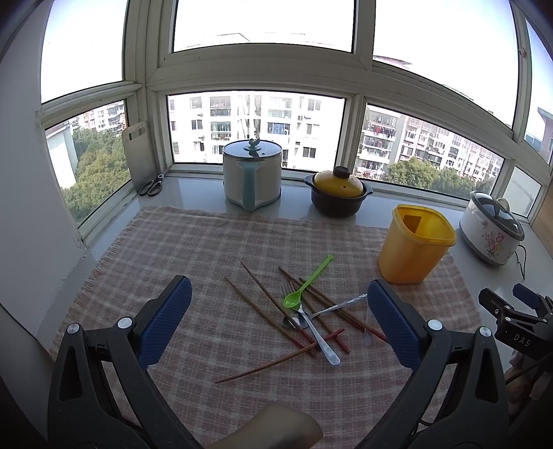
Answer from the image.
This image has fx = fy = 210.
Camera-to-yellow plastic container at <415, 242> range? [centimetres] 31.1
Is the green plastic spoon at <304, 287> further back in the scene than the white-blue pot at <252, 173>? Nope
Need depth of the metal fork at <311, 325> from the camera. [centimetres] 31.2
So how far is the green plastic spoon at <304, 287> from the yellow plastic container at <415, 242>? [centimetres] 21.7
